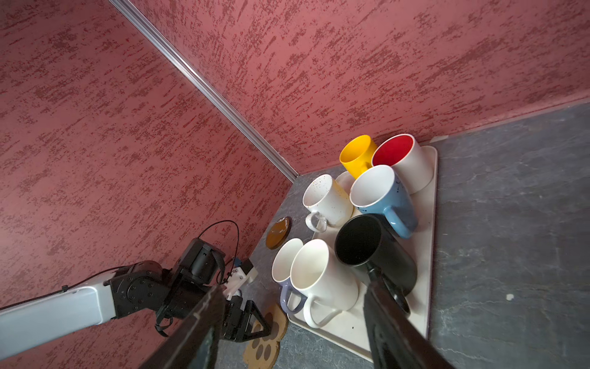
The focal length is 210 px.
(1) The white mug at <322, 278>: nearer than 50 centimetres to the end effector's fingertips?
Solution: yes
(2) lateral delta fingertips to the black mug at <367, 247>
Measure in centimetres.
Solution: right by 13.2 centimetres
